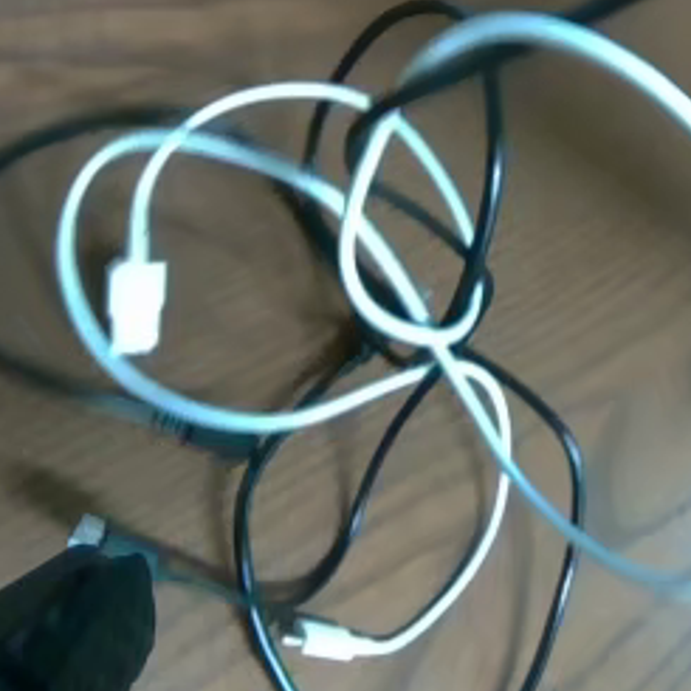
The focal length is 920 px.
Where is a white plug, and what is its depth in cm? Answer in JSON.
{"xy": [139, 277], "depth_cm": 26.0}
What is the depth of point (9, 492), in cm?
22.7
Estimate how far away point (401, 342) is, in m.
0.314
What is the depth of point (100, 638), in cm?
8.8
